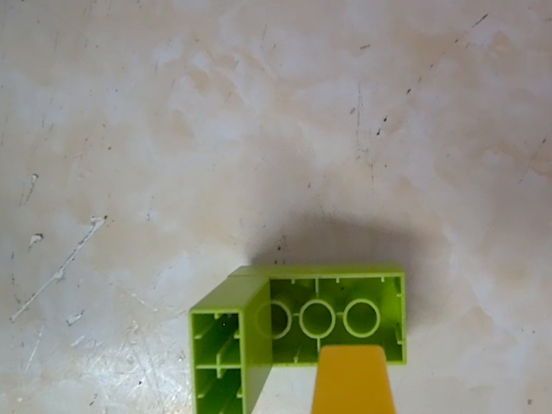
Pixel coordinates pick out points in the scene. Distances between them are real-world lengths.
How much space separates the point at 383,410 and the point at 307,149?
4.73 inches

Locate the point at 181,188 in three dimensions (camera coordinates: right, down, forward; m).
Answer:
(-0.036, -0.007, 0.202)

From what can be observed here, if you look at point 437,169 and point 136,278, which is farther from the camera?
point 136,278

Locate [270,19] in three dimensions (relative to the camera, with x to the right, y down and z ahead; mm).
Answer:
(-1, -69, 191)

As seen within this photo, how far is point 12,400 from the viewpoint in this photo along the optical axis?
0.222 m

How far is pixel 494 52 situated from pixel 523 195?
53 mm

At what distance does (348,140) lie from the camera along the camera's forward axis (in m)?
0.188

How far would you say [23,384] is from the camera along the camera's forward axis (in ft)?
0.724

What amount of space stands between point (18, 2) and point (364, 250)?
16.6 centimetres

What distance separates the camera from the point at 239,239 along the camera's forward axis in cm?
19.9

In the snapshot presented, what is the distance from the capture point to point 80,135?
0.209 meters

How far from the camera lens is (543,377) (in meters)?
0.178

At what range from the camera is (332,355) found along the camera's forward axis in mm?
109

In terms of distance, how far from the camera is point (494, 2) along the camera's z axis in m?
0.174

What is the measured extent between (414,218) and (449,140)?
32 millimetres

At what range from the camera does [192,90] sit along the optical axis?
199mm

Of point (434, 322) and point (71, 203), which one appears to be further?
point (71, 203)

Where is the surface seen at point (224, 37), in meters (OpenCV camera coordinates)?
(-0.019, -0.063, 0.195)

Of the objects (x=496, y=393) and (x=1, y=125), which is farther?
(x=1, y=125)

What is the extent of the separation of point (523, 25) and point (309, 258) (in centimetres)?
11.9

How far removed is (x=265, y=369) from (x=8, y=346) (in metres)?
0.123
